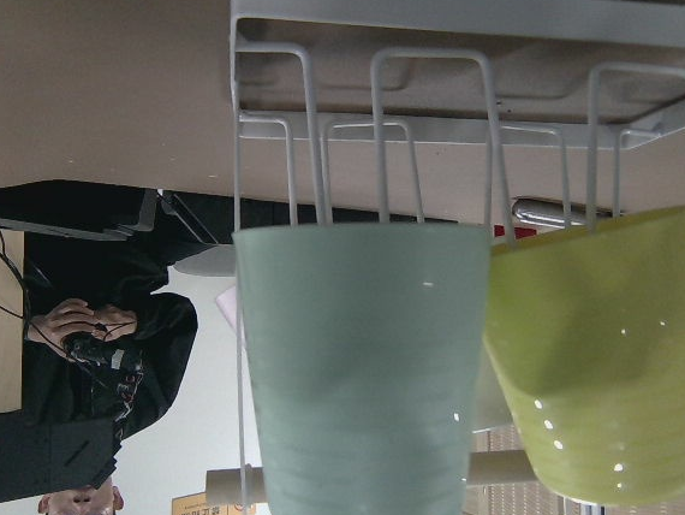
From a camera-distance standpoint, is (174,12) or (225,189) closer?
(174,12)

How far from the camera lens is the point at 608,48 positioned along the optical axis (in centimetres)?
22.5

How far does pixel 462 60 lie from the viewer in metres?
0.234

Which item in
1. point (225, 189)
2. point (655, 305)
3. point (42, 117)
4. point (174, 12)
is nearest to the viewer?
point (655, 305)

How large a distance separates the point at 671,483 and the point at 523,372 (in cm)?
5.1

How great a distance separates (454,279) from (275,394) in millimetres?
53

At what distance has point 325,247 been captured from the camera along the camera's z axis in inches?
5.10

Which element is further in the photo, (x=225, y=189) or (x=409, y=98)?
(x=225, y=189)

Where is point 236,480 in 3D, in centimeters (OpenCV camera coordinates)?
(-4.1, 8.6, 21.3)

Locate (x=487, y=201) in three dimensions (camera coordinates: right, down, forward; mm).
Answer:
(72, -28, 281)

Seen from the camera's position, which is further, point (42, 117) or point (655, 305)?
point (42, 117)

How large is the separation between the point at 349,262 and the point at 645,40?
13.6cm

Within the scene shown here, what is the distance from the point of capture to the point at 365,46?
21.8 cm

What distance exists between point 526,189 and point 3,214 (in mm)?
460

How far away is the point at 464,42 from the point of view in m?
0.217

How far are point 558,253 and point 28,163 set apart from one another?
0.371 m

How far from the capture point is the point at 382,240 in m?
0.128

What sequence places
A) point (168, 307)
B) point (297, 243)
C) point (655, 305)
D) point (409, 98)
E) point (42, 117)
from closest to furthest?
point (297, 243) < point (655, 305) < point (409, 98) < point (42, 117) < point (168, 307)

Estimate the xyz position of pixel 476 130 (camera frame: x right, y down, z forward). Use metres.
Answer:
(0.073, -0.069, 0.308)

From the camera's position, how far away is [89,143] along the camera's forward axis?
351 millimetres

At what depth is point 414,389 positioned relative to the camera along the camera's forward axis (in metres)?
0.134

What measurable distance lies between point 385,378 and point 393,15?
0.110 meters

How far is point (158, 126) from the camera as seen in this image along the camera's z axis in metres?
0.320
